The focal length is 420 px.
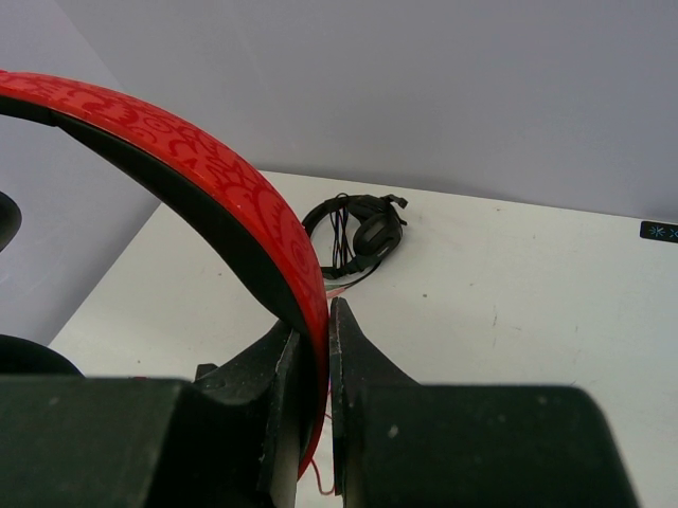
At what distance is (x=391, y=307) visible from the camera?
67.1cm

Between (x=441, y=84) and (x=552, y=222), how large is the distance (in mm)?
288

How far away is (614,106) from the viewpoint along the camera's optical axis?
20.50 inches

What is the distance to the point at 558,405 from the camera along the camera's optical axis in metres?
0.034

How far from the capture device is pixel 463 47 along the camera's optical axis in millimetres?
543

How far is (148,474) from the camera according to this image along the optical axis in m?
0.029

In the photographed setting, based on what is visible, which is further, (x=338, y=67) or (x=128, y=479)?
(x=338, y=67)

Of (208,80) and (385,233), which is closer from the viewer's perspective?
(385,233)

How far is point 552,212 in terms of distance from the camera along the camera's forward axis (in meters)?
0.684

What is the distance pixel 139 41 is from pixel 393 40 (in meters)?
0.521

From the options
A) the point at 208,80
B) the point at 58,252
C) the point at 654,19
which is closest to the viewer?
the point at 654,19

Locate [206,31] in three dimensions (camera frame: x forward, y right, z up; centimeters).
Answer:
(70.8, -23.0, 39.5)

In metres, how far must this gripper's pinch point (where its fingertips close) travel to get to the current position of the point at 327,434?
0.495

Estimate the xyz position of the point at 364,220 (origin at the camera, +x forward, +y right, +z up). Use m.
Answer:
(0.722, 0.044, 0.069)

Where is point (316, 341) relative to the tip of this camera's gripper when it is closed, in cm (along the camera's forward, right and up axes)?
(-4.0, 0.0, -0.5)

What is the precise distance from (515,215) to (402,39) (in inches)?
13.33

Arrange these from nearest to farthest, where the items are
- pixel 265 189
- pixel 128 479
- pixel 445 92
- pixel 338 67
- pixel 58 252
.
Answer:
1. pixel 128 479
2. pixel 265 189
3. pixel 445 92
4. pixel 338 67
5. pixel 58 252

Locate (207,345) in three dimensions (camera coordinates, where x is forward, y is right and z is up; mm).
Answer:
(736, -235, -152)

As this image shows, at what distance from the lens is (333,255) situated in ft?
2.411

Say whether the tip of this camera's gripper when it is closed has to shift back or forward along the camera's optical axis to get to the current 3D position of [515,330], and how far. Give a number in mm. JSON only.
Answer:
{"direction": "forward", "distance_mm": 441}

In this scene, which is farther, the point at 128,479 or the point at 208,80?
the point at 208,80

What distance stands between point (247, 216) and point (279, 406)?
4.3 centimetres

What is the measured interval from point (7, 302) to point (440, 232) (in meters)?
0.840

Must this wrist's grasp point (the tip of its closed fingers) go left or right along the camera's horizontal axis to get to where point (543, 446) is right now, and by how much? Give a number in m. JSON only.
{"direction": "right", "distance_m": 0.022}

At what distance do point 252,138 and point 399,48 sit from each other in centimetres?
42.5

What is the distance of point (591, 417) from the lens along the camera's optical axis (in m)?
0.033

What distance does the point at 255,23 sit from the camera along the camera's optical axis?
654 millimetres
